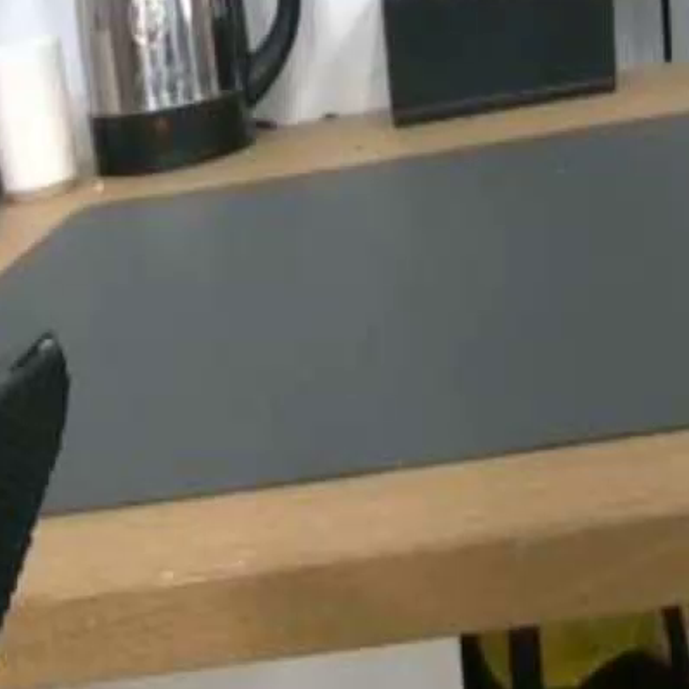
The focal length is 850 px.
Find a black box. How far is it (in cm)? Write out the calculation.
Location: (504, 37)
Endpoints: (386, 56), (613, 17)
Size in the image = sqrt((613 - 386)^2 + (56 - 17)^2) = 230 px
Actual size ≈ 20.0 cm
Depth = focal length * actual size / size in the image = 850 * 20.0 / 230 = 73.9 cm
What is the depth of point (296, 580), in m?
0.209
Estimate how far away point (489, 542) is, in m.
0.207
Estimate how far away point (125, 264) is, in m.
0.479
